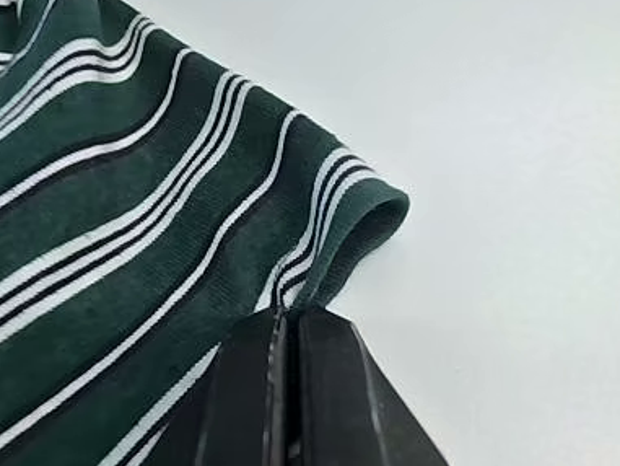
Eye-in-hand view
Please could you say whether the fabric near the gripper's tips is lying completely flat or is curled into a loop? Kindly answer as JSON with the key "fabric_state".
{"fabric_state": "curled into a loop"}

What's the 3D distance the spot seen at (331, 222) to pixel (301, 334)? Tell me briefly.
Roughly 0.031 m.

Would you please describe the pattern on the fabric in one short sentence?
The fabric is dark green with white and black stripes.

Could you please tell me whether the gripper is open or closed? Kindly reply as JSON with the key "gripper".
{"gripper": "closed"}

